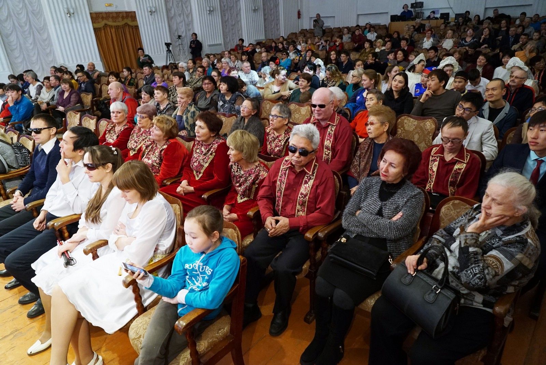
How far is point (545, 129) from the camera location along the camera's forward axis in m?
2.06

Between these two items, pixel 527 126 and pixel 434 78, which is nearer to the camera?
pixel 527 126

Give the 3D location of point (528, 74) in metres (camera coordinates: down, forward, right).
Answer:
(-1.61, 5.04, 3.82)

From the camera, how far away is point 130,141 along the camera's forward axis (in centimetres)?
379

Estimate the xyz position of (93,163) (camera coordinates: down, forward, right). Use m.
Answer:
(-0.13, 2.23, -1.19)

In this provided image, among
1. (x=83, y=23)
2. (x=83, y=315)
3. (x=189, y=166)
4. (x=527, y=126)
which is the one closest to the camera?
(x=83, y=315)

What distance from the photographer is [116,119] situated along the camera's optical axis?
4082mm

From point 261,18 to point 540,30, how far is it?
1024 cm

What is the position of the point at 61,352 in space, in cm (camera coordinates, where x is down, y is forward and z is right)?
(93, 183, -115)

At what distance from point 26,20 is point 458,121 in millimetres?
11866

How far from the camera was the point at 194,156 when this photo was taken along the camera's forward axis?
3125mm

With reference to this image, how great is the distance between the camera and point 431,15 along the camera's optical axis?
13148mm

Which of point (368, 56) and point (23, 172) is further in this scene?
point (368, 56)

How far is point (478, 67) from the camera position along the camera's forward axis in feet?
20.5

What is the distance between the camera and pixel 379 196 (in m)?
2.02

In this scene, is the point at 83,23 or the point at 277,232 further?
the point at 83,23

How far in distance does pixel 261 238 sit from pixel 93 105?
20.4 ft

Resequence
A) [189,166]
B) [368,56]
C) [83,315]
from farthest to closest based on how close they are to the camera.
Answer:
[368,56] > [189,166] > [83,315]

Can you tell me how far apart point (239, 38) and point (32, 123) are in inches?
519

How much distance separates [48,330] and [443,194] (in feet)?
9.38

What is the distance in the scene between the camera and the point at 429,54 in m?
7.43

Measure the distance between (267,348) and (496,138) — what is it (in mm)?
2564

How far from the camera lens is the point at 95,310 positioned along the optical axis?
5.96ft
